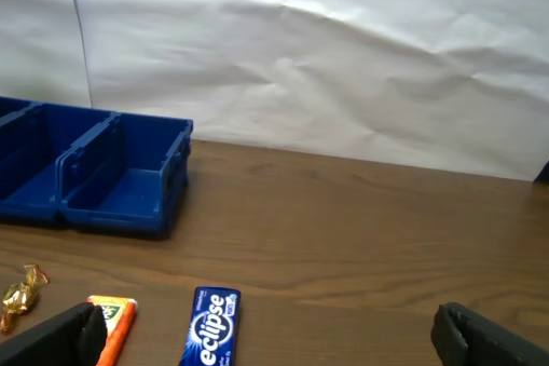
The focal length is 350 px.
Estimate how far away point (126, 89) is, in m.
0.548
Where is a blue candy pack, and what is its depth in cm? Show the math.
Location: (206, 365)
Edges: (188, 334), (235, 338)
Size in the image = sqrt((235 - 188)**2 + (338 - 334)**2) = 47 px
Actual size ~ 3.4 cm
Depth = focal length * actual size / size in the image = 350 * 3.4 / 47 = 25.3 cm
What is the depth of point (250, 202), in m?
0.463
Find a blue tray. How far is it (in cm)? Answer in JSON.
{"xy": [84, 164], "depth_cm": 36.3}
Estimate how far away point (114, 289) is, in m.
0.310
